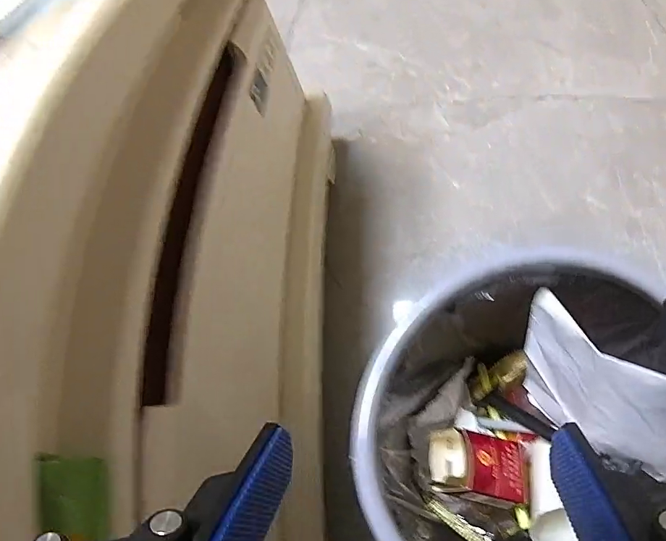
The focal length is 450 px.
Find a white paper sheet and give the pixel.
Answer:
(615, 388)

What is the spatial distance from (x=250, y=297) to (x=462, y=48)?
2.002 feet

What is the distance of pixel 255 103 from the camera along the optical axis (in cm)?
41.7

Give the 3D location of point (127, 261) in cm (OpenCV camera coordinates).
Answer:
(-11.9, -0.8, 23.7)

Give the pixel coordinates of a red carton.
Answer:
(496, 468)

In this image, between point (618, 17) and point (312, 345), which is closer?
point (312, 345)

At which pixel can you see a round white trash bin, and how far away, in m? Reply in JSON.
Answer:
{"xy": [369, 511], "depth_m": 0.221}

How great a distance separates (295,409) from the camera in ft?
1.388

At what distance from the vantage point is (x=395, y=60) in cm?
73.8

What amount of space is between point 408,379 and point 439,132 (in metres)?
0.462

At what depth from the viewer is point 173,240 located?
30.0 centimetres

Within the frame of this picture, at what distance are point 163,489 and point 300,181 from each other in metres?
0.397

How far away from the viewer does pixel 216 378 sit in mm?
307

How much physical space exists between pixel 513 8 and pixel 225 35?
0.663m

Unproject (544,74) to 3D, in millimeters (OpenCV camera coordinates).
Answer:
(331, -338, 634)

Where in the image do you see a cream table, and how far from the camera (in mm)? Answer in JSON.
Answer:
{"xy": [79, 250], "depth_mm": 202}

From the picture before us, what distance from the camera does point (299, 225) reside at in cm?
51.0

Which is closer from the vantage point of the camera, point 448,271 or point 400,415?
point 400,415

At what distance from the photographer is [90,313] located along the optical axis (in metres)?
0.204

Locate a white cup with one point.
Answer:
[554,511]

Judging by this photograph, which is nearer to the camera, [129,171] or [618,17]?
[129,171]

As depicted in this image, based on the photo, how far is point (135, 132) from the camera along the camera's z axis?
25.3 centimetres
